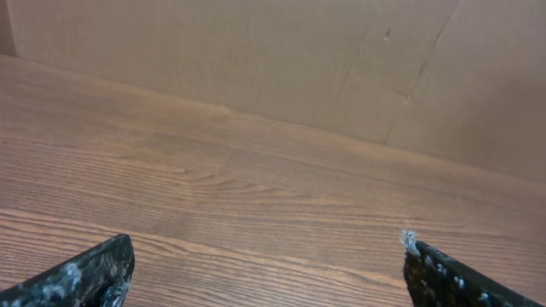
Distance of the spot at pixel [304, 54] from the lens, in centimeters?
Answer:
56.4 cm
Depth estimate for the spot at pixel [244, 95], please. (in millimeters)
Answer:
608 mm
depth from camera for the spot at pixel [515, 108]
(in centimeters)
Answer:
61.4 cm
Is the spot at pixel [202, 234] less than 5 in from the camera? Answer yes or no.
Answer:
No
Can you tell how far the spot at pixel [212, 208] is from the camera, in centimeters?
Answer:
34.2 cm
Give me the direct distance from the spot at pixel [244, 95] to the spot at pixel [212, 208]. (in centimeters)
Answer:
33.0 cm
